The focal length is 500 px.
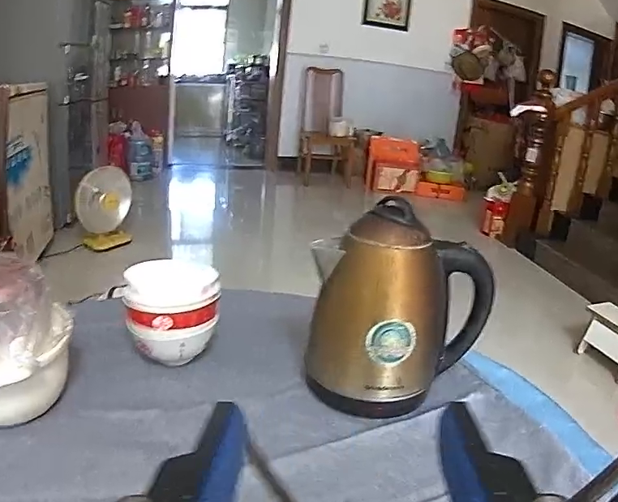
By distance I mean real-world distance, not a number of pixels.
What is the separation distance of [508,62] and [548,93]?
2268 millimetres

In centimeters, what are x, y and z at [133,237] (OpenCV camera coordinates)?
(-101.1, -8.9, 275.5)

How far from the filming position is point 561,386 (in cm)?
164.6

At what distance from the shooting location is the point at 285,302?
79.6 centimetres

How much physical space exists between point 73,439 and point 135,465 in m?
0.08

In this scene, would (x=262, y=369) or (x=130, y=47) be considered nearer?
(x=262, y=369)

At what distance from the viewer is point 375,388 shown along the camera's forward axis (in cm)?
52.0

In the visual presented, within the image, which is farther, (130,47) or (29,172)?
(130,47)

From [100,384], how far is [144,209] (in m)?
2.90

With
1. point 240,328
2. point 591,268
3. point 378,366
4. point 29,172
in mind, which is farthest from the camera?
point 591,268

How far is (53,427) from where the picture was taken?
0.46 m

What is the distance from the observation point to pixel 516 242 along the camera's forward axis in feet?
10.39

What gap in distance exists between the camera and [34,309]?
17.58 inches

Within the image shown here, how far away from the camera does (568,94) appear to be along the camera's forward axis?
9.409ft

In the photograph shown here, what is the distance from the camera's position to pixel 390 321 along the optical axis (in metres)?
0.50

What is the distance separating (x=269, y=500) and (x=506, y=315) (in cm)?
202.7

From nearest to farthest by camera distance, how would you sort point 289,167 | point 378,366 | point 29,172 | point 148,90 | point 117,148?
point 378,366
point 29,172
point 117,148
point 148,90
point 289,167

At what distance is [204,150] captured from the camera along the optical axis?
15.656ft

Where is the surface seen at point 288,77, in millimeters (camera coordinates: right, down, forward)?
(-204, -1619, 4461)

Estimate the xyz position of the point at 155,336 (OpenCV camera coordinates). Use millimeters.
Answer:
(-178, 96, 552)

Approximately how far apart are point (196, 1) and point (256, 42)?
717mm

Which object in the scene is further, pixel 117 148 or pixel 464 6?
pixel 464 6

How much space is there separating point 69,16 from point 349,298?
2.65m
